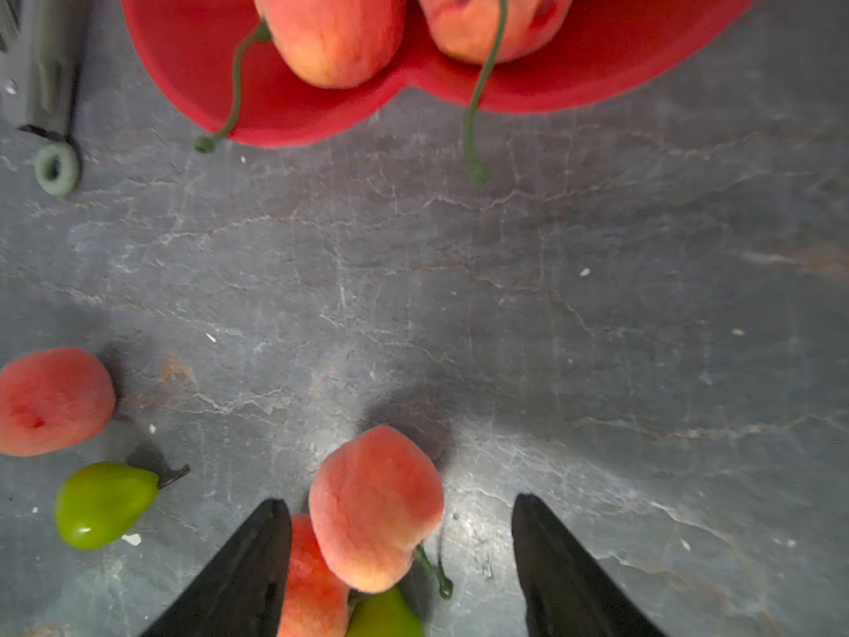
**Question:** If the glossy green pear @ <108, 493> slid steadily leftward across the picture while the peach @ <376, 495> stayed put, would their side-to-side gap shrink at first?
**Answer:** no

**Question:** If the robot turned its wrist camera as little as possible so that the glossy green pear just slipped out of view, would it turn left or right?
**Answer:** right

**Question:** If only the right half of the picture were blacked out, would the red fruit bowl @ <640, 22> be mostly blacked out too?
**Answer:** yes

